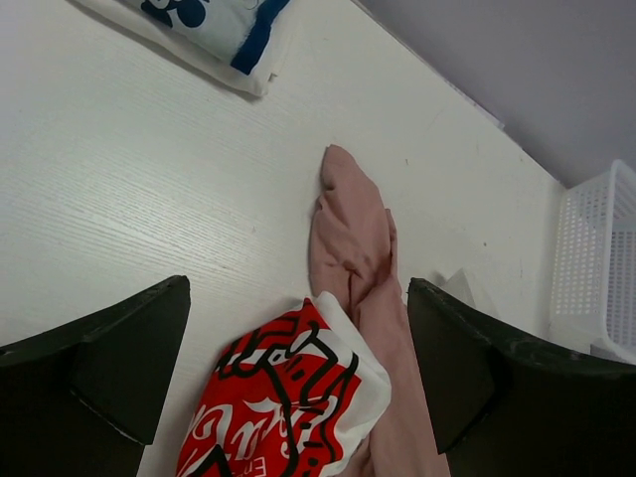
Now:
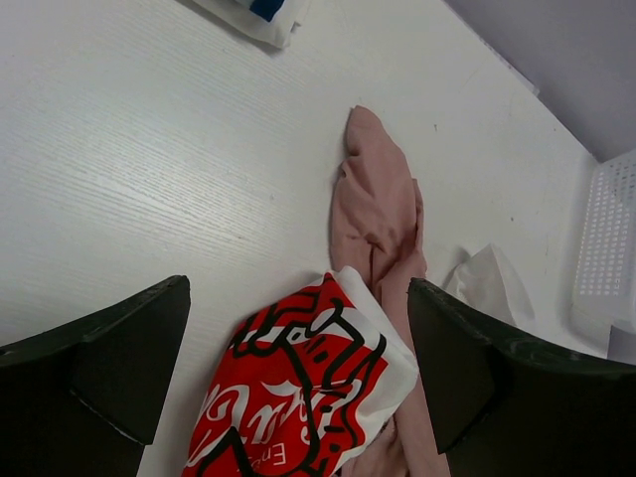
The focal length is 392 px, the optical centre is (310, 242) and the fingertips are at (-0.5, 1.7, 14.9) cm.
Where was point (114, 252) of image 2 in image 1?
[108, 283]
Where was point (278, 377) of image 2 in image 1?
[259, 395]
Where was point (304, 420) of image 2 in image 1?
[284, 436]
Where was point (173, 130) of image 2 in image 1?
[162, 171]
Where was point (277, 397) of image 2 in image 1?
[258, 413]
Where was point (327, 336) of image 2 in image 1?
[304, 356]
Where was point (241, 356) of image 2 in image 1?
[226, 377]
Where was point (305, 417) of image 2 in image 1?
[285, 433]
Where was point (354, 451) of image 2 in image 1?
[334, 466]
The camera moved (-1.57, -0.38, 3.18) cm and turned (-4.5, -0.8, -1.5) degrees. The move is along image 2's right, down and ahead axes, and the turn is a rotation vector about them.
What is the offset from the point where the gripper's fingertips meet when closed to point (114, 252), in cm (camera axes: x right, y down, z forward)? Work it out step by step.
Same point in image 1: (108, 283)
Lens distortion: small
With the camera's turn undone = (108, 283) rotated by (4.5, 0.8, 1.5) degrees = (115, 247)
Parallax in y = 247 - 252 = -5 px, too small to triangulate
Depth by eye ~ 31.3 cm
Right of the camera ~ -15.8 cm
Down from the camera ~ 0.9 cm
From the fingertips = (right, down, depth) - fingertips = (-15.8, 0.9, 31.3) - (-0.5, 1.7, 14.9) = (-15.3, -0.8, 16.4) cm
Between the fingers? no
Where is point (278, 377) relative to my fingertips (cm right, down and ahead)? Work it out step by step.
Same point in image 1: (259, 395)
Lens distortion: small
With the camera's turn undone = (259, 395) rotated by (4.5, 0.8, 1.5) degrees = (262, 359)
Parallax in y = 359 - 377 = -18 px
Pixels from centre = 359 - 242 = 117 px
Depth = (focal length * move down - pixels from centre * move ahead) / parallax = (392 * (-0.38) - 117 * 3.18) / (-18) = (-148.96 - 372.06) / (-18) = -521.02 / (-18) = 28.9 cm
Right of the camera = (x - centre x) * depth / focal length = (278 - 310) * 28.9 / 392 = -2.4 cm
Down from the camera = (y - centre y) * depth / focal length = (377 - 242) * 28.9 / 392 = 10.0 cm
From the fingertips = (right, down, depth) - fingertips = (-2.4, 10.0, 28.9) - (-0.5, 1.7, 14.9) = (-1.9, 8.3, 14.0) cm
Between the fingers? no
